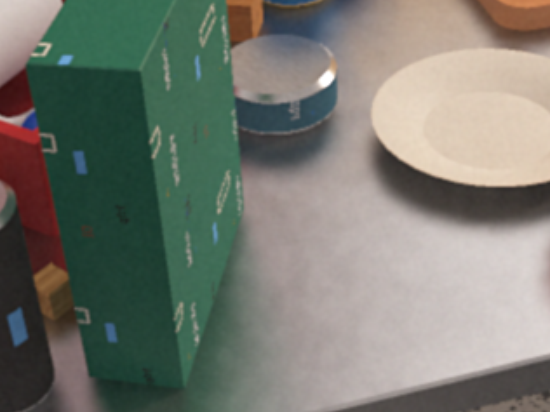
| the spot at column 67, row 108 or the plate at column 486, row 115 farther away | The plate at column 486, row 115. |
| additional distance the spot at column 528, row 0 beyond the spot at column 451, row 292 | 24.5 centimeters. |
| estimated depth of the spot at column 241, row 112 | 86.7 centimeters. |
| distance camera to the spot at column 451, row 110 | 88.0 centimeters. |
| the spot at column 206, row 75 z distance from camera | 68.3 centimeters. |
| the spot at column 460, row 336 depth value | 71.8 centimeters. |
